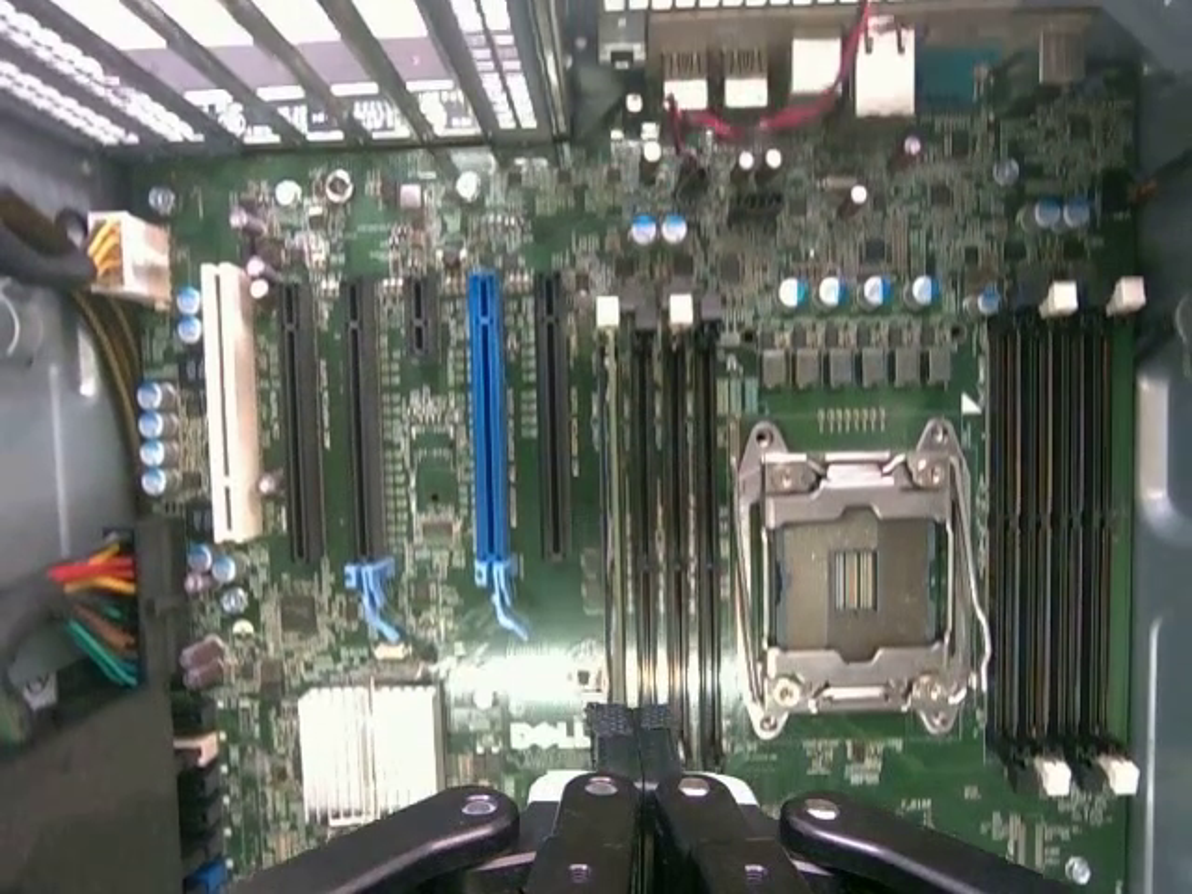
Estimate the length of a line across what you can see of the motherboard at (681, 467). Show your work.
True span: about 31.9 cm
Edges: (144, 459), (1131, 474)
Span in pixels = sqrt((1131 - 144)^2 + (474 - 459)^2) = 987 px
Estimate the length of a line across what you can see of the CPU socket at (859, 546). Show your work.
True span: about 8.3 cm
Edges: (857, 453), (863, 710)
Span in pixels = sqrt((863 - 857)^2 + (710 - 453)^2) = 257 px
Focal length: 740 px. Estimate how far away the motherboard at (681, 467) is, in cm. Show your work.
Depth = focal length * true span / span in pixels = 740 * 31.9 / 987 = 23.9 cm
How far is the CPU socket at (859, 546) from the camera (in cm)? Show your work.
Depth = focal length * true span / span in pixels = 740 * 8.3 / 257 = 23.9 cm
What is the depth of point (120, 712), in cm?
20.1
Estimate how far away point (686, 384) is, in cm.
23.6
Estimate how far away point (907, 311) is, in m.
0.235
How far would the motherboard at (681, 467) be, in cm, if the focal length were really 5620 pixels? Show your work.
Depth = focal length * true span / span in pixels = 5620 * 31.9 / 987 = 181.6 cm
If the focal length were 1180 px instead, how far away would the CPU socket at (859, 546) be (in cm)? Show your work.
Depth = focal length * true span / span in pixels = 1180 * 8.3 / 257 = 38.1 cm
